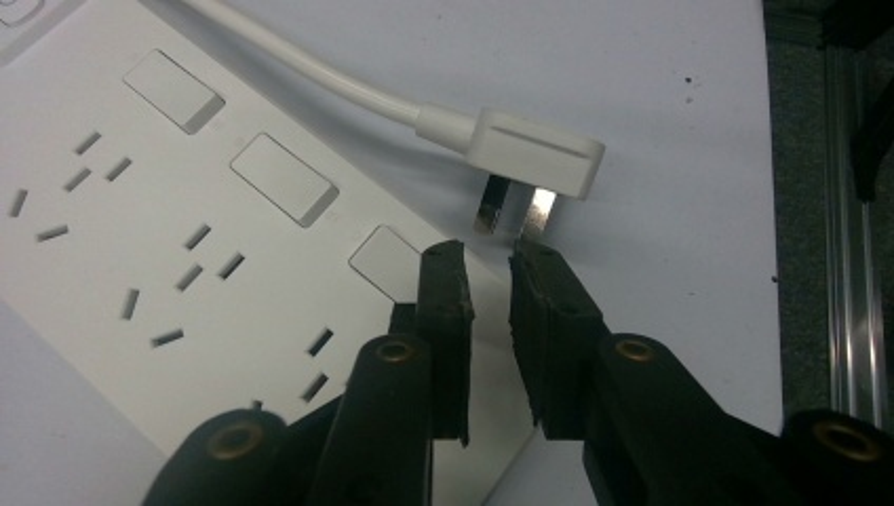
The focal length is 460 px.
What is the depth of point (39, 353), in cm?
13.6
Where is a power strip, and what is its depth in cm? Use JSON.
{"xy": [209, 251], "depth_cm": 12.0}
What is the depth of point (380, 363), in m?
0.068
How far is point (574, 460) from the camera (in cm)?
13.1
